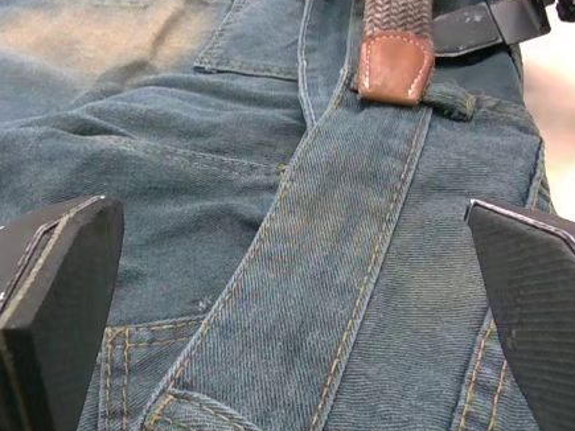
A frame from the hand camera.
### Out of the surface at column 33, row 290 and the surface at column 525, row 161, which one is the farther away?
surface at column 525, row 161

### Nearer to camera: the surface at column 225, row 222, or the surface at column 563, row 365?
surface at column 563, row 365

### How long would a straight line from the surface at column 563, row 365 to the surface at column 450, row 180 be? In mm, please. Number only.
163

### So how far away from us is the surface at column 348, row 187 in this picture? In mm, please. Number only.
229

### Is the surface at column 435, row 147 in excess of 110 mm from the lens?
yes

### How far is the surface at column 525, row 161 to the surface at column 33, row 290? In mm, please. Number only.
222

### For this image, determine the depth of the surface at column 450, row 180. In mm, please. Number only.
232

### dist the surface at column 435, row 147 to the surface at column 348, row 187? In mm, please. Number only.
47

